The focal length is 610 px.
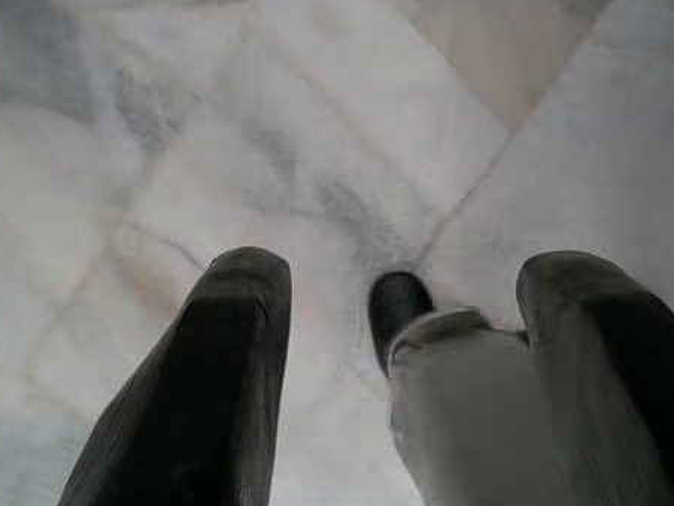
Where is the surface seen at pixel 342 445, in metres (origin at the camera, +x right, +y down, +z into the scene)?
(0.005, 0.203, 0.647)

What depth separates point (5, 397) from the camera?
2.167ft

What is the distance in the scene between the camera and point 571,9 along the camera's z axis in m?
0.610

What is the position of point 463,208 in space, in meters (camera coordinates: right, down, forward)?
(0.131, -0.047, 0.627)

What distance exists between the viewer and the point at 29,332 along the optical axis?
2.149 ft

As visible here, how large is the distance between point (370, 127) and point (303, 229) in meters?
0.126

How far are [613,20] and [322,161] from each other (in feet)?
1.109

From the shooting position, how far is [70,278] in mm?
649

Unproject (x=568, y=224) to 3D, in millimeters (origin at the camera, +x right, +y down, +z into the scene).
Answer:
(242, -30, 623)

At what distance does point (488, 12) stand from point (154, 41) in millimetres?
348

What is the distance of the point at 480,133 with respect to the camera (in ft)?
2.037

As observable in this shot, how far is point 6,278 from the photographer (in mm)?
652

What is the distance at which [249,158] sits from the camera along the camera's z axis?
2.075ft

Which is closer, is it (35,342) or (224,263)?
(224,263)

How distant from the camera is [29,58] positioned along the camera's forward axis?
0.635 m

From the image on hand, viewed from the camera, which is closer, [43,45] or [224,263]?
[224,263]

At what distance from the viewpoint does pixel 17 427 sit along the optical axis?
0.662m

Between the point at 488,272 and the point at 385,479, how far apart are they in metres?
0.245

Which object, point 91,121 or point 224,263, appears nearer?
point 224,263

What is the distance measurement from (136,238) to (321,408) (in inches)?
10.37

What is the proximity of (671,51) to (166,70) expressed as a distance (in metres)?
0.528
